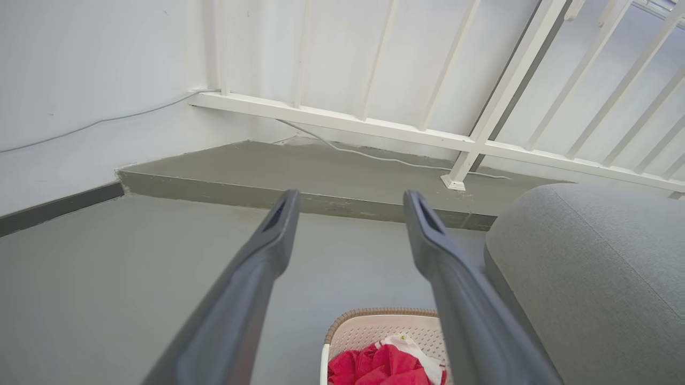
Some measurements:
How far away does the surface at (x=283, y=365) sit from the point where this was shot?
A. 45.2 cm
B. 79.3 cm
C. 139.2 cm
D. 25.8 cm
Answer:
A. 45.2 cm
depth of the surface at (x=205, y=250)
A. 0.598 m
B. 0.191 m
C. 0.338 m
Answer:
A. 0.598 m
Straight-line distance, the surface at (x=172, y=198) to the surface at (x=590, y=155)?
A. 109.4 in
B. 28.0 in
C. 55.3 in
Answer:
C. 55.3 in
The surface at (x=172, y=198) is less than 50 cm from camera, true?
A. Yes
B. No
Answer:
B. No
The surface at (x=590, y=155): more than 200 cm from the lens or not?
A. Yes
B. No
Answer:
B. No
